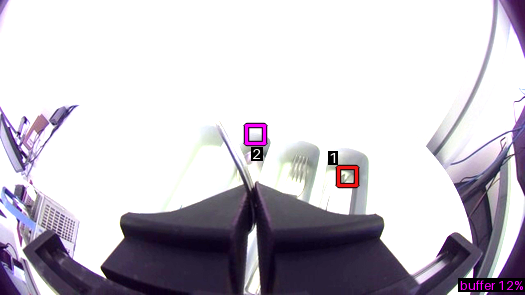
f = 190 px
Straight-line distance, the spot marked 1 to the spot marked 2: 147 mm.
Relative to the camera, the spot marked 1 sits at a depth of 243 mm.
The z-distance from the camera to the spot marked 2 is 259 mm.
